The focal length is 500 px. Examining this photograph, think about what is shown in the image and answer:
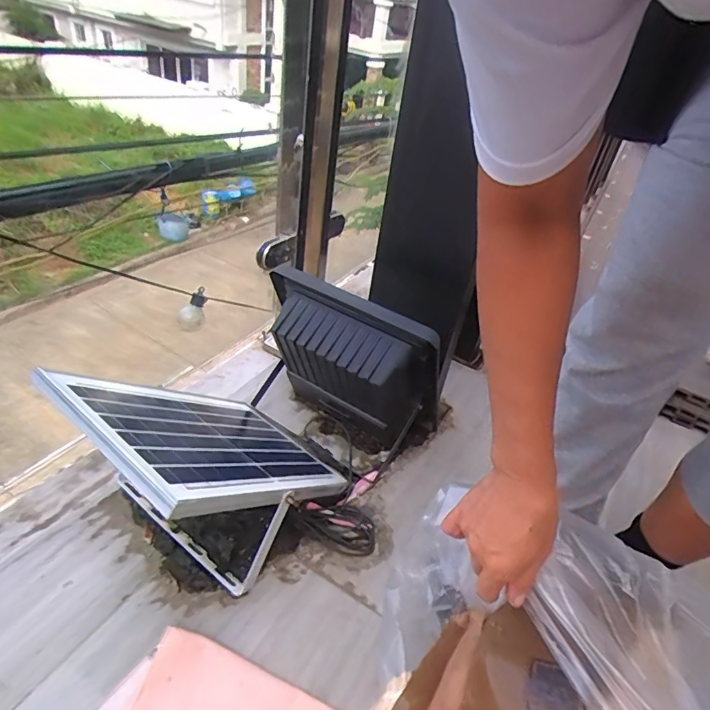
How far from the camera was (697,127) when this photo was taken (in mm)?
383

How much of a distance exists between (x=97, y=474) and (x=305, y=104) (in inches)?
22.65

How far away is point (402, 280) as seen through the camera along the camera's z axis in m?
0.733

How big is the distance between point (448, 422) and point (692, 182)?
539 mm

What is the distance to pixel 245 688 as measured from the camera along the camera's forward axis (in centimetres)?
49.1

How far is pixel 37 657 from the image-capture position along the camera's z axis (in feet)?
1.649

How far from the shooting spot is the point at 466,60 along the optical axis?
0.872 ft

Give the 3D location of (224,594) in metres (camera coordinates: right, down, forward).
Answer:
(-0.150, 0.276, 0.571)

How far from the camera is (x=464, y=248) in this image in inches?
27.60

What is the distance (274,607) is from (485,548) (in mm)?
301

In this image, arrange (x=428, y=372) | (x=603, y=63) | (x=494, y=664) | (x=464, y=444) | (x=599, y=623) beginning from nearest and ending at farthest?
1. (x=603, y=63)
2. (x=599, y=623)
3. (x=494, y=664)
4. (x=428, y=372)
5. (x=464, y=444)

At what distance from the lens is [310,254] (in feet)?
2.713

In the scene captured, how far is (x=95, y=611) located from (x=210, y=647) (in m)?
0.142

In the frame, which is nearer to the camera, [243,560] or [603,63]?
[603,63]

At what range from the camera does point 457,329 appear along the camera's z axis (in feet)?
2.460

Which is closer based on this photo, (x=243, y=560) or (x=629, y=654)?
(x=629, y=654)

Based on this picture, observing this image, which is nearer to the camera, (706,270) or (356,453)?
(706,270)

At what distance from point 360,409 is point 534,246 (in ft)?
1.487

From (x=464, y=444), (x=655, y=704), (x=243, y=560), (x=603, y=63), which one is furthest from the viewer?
(x=464, y=444)

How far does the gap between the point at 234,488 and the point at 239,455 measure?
0.312 ft

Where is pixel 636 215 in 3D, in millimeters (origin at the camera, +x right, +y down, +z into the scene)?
(237, -117, 418)

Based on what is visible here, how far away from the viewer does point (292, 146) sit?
69.4 cm

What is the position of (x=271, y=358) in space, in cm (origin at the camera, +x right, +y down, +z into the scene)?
(-15.3, 0.6, 90.8)
